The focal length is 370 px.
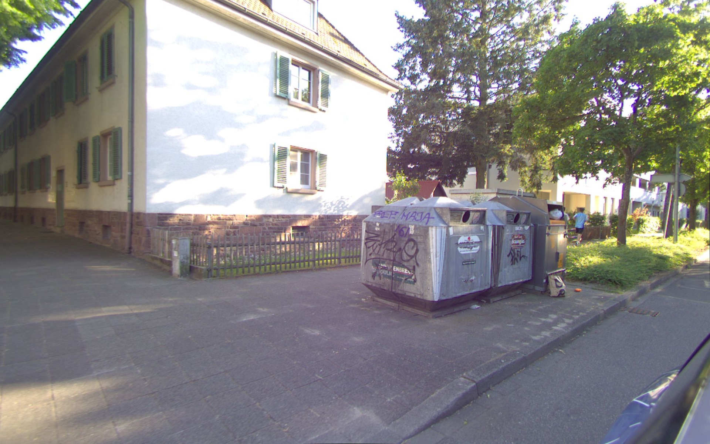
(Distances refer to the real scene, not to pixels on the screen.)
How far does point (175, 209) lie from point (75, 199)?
20.9 ft

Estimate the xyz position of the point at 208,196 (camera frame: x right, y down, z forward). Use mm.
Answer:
(-3876, -558, 10065)

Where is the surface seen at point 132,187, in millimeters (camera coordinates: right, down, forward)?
(-5571, -752, 9407)

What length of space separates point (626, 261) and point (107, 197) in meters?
14.0

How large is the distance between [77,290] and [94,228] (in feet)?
23.1

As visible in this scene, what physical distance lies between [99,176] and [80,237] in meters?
2.61

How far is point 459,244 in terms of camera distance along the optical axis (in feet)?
16.6

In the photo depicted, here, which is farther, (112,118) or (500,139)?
(500,139)

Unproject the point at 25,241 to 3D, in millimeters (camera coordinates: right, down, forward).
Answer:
(-9848, 697, 11123)

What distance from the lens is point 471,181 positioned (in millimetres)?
36427

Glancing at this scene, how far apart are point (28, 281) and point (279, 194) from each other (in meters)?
6.84

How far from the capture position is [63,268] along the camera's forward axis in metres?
7.17

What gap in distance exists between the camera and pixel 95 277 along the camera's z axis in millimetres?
6587

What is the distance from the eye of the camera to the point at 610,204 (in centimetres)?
4012

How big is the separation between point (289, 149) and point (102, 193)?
645 cm

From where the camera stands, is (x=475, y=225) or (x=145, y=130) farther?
(x=145, y=130)

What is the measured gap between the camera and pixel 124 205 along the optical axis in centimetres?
984

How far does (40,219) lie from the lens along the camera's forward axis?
16829 mm

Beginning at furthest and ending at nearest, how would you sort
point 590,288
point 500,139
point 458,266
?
point 500,139 > point 590,288 > point 458,266

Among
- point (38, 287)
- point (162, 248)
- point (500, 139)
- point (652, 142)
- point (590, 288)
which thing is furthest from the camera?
point (500, 139)

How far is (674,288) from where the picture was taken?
26.5ft

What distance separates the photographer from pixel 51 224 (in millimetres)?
15078

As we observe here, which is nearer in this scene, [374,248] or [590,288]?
[374,248]
